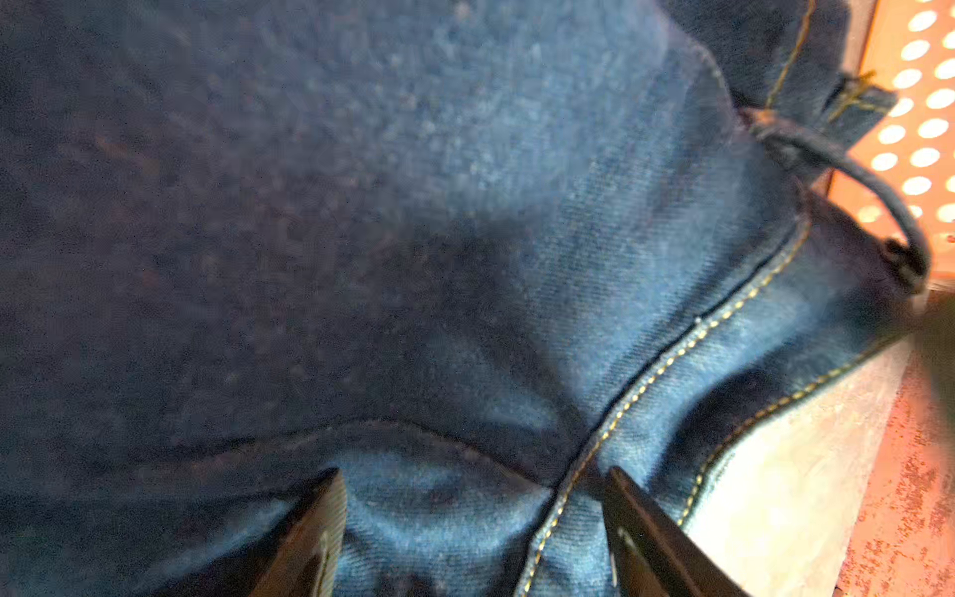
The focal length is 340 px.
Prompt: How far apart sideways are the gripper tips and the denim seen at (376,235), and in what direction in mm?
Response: left by 21 mm

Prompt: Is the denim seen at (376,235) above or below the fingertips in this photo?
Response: above

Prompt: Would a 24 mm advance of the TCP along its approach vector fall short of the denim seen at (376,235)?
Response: no

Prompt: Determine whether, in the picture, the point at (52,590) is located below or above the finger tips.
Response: below

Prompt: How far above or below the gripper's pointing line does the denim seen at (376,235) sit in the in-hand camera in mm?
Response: up by 66 mm

